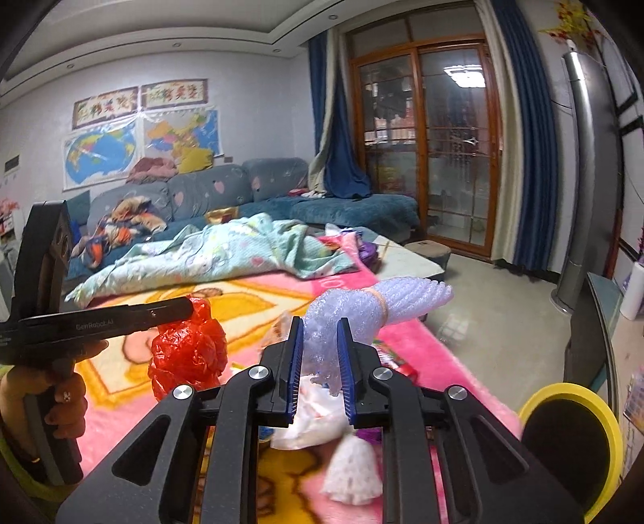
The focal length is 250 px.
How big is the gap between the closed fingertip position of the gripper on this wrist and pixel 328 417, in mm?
109

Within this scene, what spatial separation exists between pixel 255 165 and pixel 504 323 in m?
2.958

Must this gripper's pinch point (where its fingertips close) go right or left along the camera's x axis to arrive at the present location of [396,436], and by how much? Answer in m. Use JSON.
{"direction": "right", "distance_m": 0.017}

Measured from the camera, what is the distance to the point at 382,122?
2439 millimetres

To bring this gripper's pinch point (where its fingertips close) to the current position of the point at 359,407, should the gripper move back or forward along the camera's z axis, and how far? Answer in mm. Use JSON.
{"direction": "back", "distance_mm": 66}

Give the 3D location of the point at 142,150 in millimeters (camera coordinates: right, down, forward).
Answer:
(-2007, -1277, 2029)

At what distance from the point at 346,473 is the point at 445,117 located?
2.688 meters

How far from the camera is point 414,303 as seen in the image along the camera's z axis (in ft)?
0.461

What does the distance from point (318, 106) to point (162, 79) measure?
2011 mm

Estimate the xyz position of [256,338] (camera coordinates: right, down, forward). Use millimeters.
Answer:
(-101, 116, 367)

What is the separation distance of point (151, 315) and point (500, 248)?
2219 mm

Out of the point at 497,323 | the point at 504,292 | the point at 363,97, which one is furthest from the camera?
the point at 363,97

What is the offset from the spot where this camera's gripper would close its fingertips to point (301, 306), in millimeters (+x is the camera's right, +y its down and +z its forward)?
(-35, 41, 322)

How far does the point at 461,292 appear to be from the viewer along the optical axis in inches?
58.50

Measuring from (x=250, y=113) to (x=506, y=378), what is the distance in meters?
3.660

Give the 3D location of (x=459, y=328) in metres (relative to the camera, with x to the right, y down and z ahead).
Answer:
(0.750, 0.344, 1.149)

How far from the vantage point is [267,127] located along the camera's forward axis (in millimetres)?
2986

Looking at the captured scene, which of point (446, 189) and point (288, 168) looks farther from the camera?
point (288, 168)

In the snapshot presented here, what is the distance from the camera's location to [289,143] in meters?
3.251

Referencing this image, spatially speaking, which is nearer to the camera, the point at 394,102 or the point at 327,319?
the point at 327,319

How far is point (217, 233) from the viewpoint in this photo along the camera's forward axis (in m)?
0.674

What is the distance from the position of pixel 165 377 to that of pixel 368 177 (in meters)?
2.966

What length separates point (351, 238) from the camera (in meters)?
0.831

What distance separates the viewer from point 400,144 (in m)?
2.376

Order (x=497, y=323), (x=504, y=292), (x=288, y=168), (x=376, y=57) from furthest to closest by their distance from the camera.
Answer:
(x=288, y=168)
(x=376, y=57)
(x=504, y=292)
(x=497, y=323)

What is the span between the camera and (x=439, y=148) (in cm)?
208.6

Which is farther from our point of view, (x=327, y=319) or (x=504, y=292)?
(x=504, y=292)
